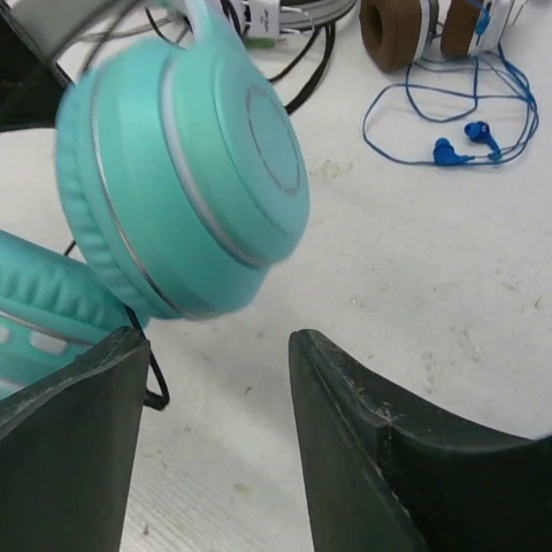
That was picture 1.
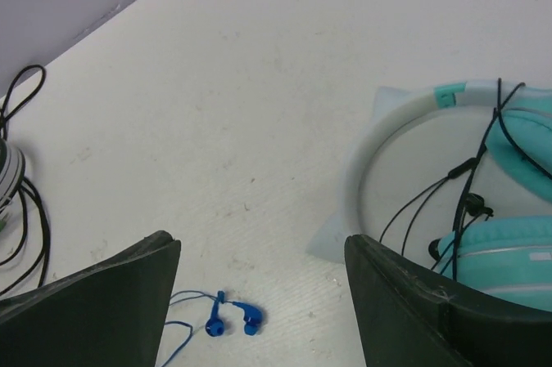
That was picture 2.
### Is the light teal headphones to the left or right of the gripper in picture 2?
Right.

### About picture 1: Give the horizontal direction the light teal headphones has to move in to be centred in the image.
Right.

